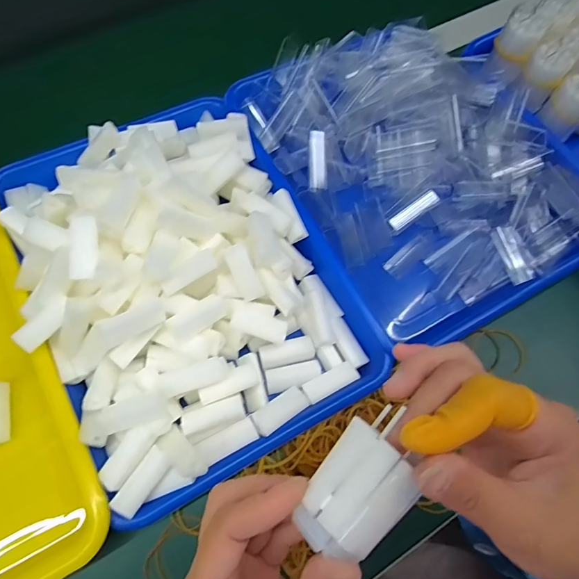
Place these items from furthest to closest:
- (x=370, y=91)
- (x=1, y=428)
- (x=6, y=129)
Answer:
(x=6, y=129) → (x=370, y=91) → (x=1, y=428)

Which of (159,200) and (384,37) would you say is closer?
(159,200)

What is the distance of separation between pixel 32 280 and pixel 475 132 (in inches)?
16.63

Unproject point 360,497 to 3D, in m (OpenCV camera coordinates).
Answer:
(0.031, 0.090, 0.171)

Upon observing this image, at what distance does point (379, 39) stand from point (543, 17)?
0.522 feet

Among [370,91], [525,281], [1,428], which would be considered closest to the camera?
[1,428]

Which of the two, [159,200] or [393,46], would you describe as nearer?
[159,200]

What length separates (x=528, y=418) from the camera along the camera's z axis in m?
0.17

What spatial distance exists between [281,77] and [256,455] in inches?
14.35

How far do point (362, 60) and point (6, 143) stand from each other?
56.64 inches

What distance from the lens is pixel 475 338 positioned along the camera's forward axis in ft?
1.22

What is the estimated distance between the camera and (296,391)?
32.0 cm

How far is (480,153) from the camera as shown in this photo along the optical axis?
39.8 cm

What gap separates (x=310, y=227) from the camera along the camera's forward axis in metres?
0.36

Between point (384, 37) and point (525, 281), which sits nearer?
point (525, 281)

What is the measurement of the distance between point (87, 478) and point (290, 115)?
36.0 cm

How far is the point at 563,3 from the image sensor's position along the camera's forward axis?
41.2 cm

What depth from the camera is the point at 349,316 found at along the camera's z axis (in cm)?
35.0

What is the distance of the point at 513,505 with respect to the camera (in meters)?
0.17

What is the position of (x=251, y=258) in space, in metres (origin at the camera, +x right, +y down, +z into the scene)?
(-0.030, -0.024, 0.319)

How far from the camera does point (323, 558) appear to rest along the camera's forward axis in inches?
6.54

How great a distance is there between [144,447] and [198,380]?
58 mm

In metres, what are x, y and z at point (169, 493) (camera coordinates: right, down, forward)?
(-0.084, 0.142, 0.276)
